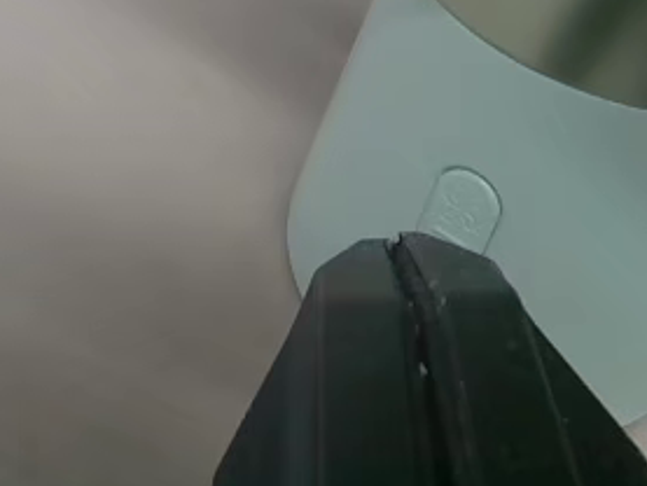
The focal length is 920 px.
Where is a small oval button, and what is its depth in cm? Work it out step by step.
Position in the image: (458, 206)
Endpoints: (430, 193), (496, 222)
Size in the image = √((496 - 430)² + (222 - 193)²) = 72 px
True size ≈ 1.1 cm
Depth = focal length × true size / size in the image = 920 × 1.1 / 72 = 14.1 cm
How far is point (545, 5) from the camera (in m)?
0.117
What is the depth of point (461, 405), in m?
0.064
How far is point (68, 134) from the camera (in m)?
0.165
